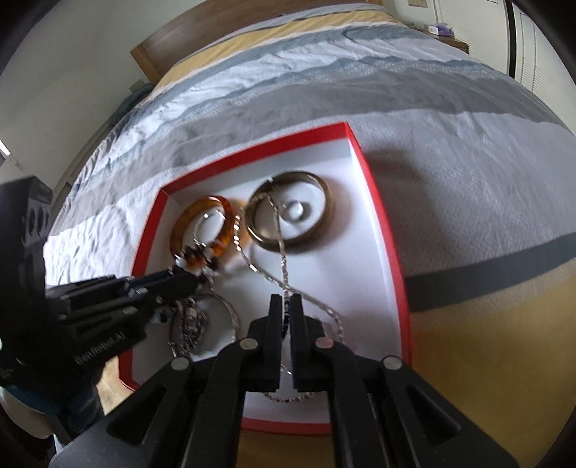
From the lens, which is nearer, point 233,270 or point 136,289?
point 136,289

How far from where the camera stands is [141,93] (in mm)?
1198

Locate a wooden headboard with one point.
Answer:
(158, 53)

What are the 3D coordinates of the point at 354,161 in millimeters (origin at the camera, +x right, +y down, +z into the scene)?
(58, -67, 170)

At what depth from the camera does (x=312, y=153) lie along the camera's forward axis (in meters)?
0.179

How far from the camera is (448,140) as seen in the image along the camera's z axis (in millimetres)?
152

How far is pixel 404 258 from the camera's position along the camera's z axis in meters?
0.126

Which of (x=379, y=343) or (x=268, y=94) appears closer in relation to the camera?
(x=379, y=343)

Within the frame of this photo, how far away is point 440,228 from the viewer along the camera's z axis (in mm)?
124

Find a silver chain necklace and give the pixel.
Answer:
[283,248]

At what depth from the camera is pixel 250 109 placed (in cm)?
29.9

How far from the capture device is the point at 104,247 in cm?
26.1

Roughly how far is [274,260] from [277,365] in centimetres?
9.6

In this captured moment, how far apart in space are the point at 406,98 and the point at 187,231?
299 millimetres

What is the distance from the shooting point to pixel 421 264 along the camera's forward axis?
120mm

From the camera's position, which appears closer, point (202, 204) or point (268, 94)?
point (202, 204)

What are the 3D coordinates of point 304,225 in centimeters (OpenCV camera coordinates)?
(1.5, -1.3, 16.6)

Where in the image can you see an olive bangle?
[325,196]

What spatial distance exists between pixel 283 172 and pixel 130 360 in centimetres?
21.1

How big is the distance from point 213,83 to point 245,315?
0.664 metres
